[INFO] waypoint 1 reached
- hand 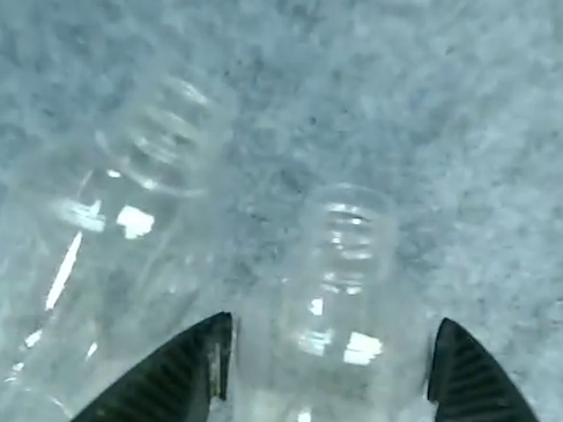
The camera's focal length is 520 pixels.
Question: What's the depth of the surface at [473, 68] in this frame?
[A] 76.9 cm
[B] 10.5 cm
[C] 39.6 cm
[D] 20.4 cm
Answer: B

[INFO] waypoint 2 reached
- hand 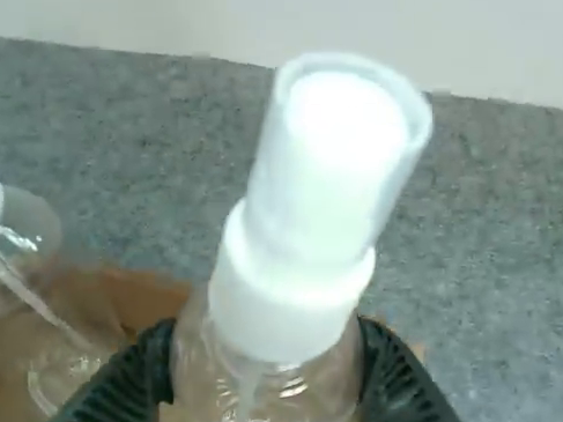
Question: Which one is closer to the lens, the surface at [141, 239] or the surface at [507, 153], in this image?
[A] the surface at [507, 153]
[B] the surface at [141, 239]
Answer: B

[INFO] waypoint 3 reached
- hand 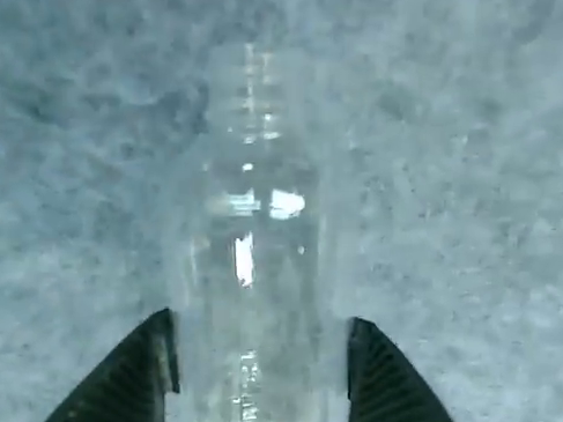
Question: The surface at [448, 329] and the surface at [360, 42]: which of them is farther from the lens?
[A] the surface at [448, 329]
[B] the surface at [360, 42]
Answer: A

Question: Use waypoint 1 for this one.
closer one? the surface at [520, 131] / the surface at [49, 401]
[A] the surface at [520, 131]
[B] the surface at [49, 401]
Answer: A

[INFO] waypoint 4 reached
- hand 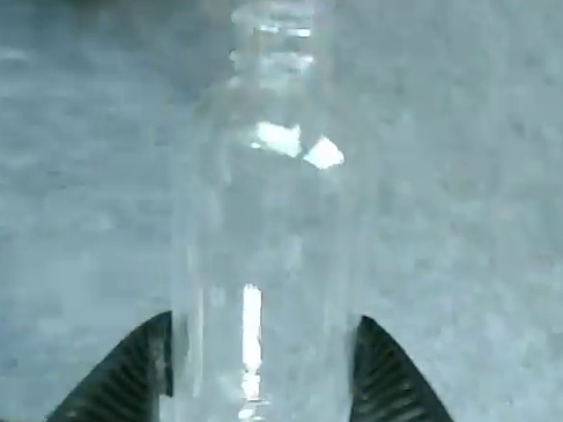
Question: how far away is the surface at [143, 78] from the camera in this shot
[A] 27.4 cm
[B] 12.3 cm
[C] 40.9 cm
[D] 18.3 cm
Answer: D

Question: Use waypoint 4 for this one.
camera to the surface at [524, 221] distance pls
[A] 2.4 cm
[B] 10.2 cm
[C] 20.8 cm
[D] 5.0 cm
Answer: C

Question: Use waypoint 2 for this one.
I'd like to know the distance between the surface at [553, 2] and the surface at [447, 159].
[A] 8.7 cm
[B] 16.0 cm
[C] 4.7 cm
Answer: A

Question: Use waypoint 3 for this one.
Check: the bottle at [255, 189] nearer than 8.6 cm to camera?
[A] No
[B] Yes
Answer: A

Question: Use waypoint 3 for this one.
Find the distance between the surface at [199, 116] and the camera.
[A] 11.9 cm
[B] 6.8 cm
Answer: A

